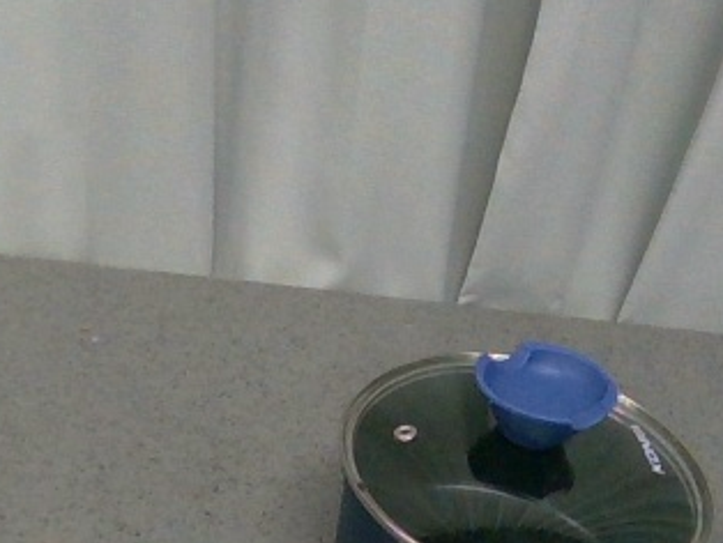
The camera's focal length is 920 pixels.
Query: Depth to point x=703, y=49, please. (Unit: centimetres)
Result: approximately 67.0 centimetres
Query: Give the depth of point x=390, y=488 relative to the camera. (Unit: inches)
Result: approximately 15.8 inches
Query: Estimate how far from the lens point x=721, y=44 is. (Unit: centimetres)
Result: approximately 66.1 centimetres
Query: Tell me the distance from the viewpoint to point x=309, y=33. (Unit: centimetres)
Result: approximately 65.9 centimetres
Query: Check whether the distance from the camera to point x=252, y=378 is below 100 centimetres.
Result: yes
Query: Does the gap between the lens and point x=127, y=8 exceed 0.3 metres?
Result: yes
